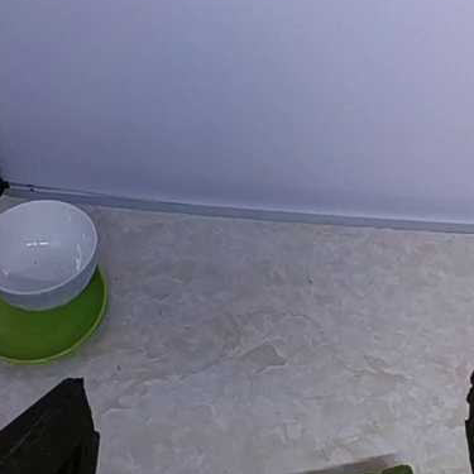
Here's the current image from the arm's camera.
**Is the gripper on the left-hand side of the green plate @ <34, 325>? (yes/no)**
No

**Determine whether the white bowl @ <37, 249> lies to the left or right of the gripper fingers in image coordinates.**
Left

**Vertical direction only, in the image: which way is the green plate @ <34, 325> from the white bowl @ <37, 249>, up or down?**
Down

